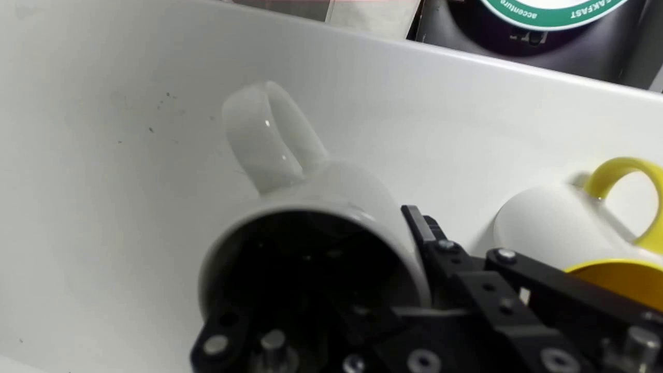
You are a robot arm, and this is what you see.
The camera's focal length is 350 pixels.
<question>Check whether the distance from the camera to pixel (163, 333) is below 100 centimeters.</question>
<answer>yes</answer>
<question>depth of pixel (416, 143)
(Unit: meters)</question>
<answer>0.274 meters, roughly.</answer>
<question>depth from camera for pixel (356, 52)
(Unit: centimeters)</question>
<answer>It's 25.8 centimeters away.</answer>
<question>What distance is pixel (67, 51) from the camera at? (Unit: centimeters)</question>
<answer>I'd estimate 31.1 centimeters.</answer>
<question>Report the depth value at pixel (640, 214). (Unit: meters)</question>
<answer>The camera is 0.257 meters from pixel (640, 214).</answer>
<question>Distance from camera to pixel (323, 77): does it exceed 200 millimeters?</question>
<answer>yes</answer>
